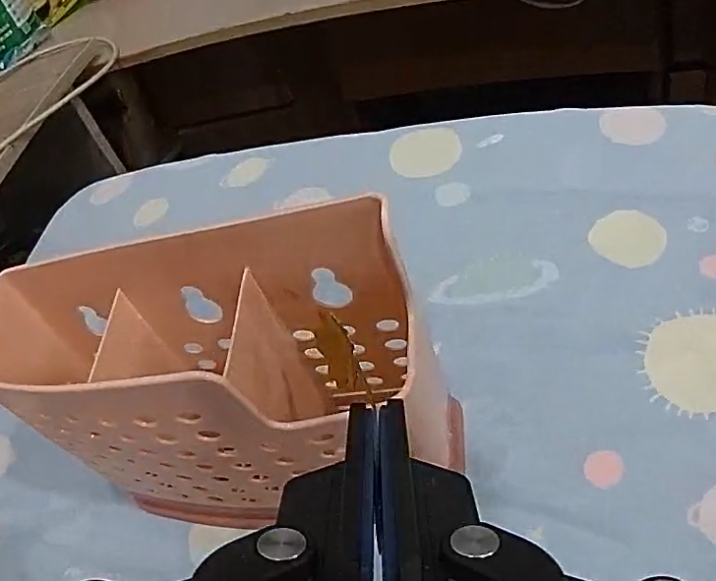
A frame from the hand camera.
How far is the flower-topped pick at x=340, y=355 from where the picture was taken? About 26.9 cm.
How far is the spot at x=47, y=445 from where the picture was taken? About 36.5 cm.
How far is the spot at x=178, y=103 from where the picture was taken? About 83.5 cm.
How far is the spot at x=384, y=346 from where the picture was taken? About 26.0 cm.
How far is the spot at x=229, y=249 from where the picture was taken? About 22.5 cm.
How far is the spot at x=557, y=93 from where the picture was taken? About 77.6 cm.
